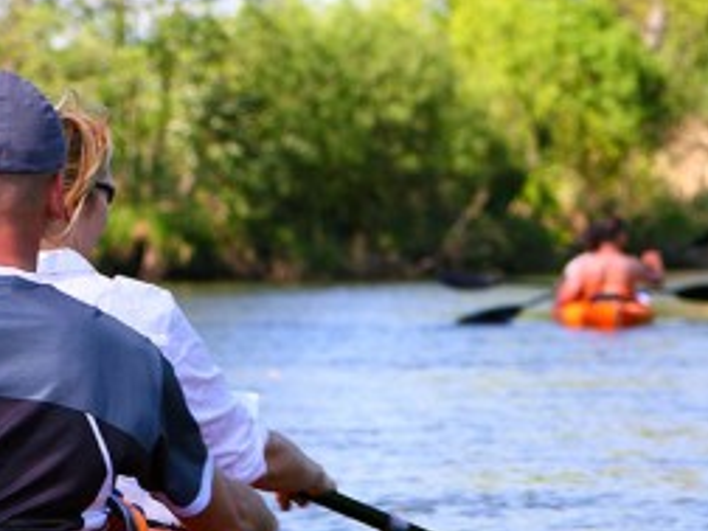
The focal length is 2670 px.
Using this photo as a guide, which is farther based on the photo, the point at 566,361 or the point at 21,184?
the point at 566,361

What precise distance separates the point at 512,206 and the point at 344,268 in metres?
4.17

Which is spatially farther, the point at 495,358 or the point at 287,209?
the point at 287,209

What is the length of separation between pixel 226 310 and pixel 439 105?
12.1m

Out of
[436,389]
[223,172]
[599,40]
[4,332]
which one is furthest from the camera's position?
[599,40]

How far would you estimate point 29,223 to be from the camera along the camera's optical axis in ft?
14.9

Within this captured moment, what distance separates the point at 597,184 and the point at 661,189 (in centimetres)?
97

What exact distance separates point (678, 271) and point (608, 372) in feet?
58.5

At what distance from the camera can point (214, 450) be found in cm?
508

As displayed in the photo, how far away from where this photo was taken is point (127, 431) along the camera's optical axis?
4588 millimetres

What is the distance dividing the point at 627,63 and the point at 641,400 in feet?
83.5

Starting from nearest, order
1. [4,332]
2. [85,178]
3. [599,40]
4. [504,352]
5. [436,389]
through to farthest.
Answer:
[4,332] → [85,178] → [436,389] → [504,352] → [599,40]

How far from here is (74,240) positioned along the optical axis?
568cm

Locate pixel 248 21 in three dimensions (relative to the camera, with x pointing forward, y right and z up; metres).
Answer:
(34.91, -1.38, 3.20)

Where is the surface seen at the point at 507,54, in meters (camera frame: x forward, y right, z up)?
(39.92, 2.28, 3.15)

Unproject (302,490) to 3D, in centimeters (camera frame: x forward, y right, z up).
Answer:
(561, -11, -47)

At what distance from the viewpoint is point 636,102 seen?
3922 cm

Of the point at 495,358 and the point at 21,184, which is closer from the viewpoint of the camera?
the point at 21,184

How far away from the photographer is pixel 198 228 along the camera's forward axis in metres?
32.2

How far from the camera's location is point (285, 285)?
103ft

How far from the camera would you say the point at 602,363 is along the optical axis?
666 inches

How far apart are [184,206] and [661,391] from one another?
1861cm

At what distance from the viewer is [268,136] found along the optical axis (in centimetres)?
3423
